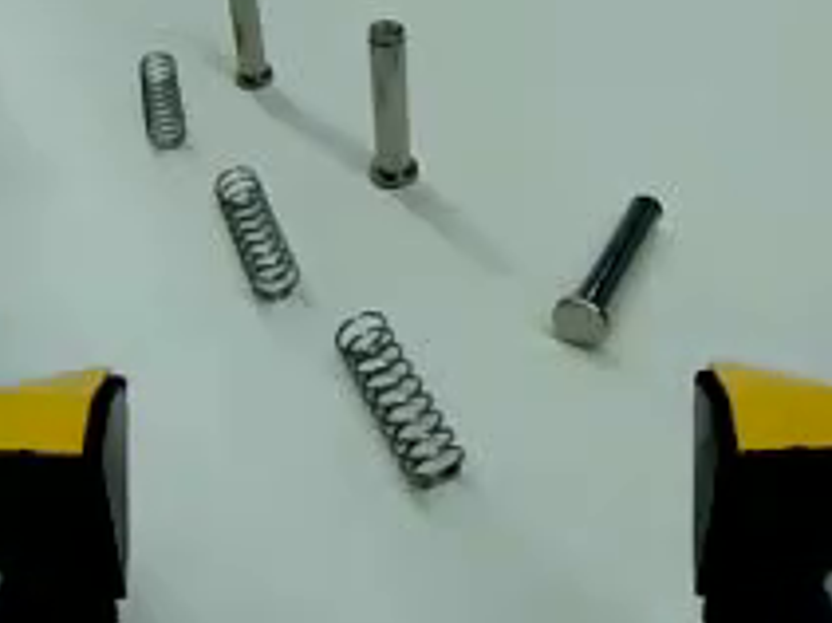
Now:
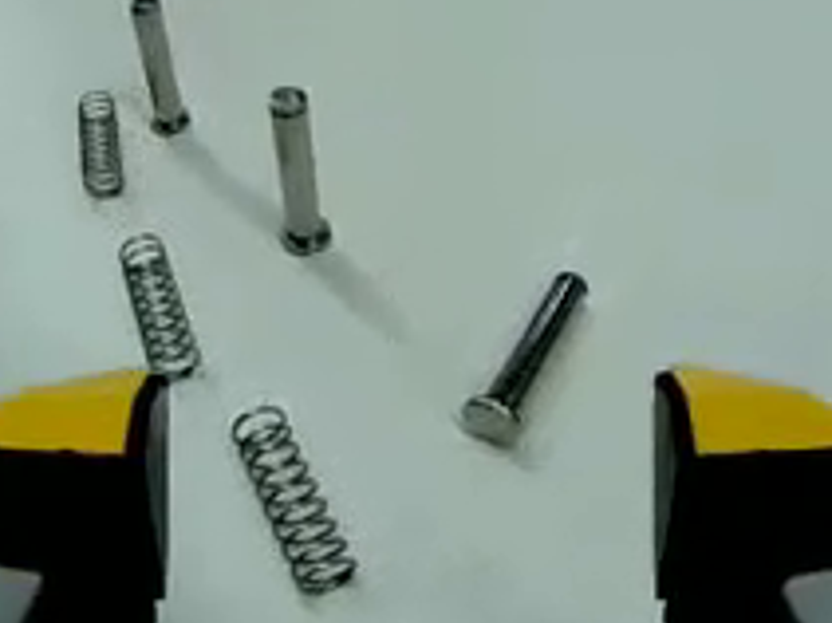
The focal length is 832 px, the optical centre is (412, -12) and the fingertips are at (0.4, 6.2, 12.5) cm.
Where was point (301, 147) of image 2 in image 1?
[395, 85]
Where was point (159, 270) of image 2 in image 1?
[256, 199]
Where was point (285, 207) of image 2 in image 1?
[376, 144]
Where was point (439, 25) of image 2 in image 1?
out of view
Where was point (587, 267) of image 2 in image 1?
[657, 195]
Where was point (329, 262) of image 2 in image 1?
[416, 194]
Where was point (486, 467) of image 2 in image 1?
[576, 369]
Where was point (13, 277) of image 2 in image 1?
[83, 225]
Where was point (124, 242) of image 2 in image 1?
[218, 175]
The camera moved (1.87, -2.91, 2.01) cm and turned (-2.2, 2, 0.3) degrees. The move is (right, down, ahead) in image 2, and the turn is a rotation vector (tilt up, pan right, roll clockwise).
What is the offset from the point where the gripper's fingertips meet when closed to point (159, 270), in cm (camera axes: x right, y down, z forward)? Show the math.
In image 1: (256, 199)
Lens distortion: too large to triangulate
Depth by eye ≈ 24.3 cm
Right of the camera ≈ -8.0 cm
Down from the camera ≈ 8.9 cm
From the fingertips = (right, down, depth) - fingertips = (-8.0, 8.9, 24.3) - (0.4, 6.2, 12.5) = (-8.4, 2.7, 11.8) cm
Between the fingers? no
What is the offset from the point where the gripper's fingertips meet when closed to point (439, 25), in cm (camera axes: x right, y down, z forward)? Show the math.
In image 1: out of view, so can't triangulate
Depth by eye ≈ 38.6 cm
Right of the camera = (x - centre x) * depth / focal length = (439 - 412) * 38.6 / 832 = 1.3 cm
Down from the camera = (y - centre y) * depth / focal length = (25 - (-12)) * 38.6 / 832 = 1.7 cm
From the fingertips = (right, down, depth) - fingertips = (1.3, 1.7, 38.6) - (0.4, 6.2, 12.5) = (0.9, -4.5, 26.1) cm
Between the fingers? no
